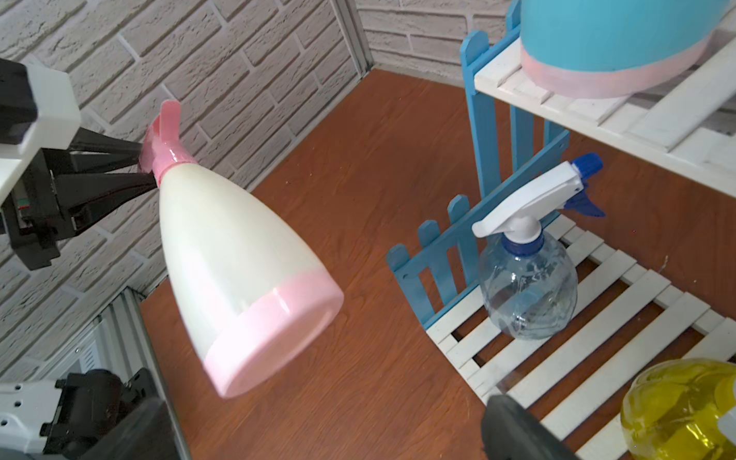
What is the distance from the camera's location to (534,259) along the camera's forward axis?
31.8cm

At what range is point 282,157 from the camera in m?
0.833

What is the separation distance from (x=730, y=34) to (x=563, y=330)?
0.940 feet

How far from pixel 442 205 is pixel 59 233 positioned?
0.462 m

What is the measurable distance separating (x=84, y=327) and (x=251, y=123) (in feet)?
1.739

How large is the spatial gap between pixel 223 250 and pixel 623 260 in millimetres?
422

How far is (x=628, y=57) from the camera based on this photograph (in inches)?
7.01

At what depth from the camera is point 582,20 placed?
0.176 metres

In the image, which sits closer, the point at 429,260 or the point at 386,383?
the point at 429,260

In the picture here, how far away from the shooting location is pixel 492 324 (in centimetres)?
41.9

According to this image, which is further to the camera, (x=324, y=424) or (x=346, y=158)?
(x=346, y=158)

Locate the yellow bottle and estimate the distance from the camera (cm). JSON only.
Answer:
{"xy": [699, 442], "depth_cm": 25.5}

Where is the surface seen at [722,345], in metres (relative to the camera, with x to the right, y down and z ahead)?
(0.312, 0.094, 0.350)

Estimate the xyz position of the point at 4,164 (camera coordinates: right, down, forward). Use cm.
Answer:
(-20.7, -3.5, 17.5)

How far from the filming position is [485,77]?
24.2 cm

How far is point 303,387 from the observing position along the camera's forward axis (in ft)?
1.518

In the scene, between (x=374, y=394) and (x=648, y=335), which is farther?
(x=374, y=394)

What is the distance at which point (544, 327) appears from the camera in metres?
0.369

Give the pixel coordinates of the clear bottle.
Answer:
(527, 284)
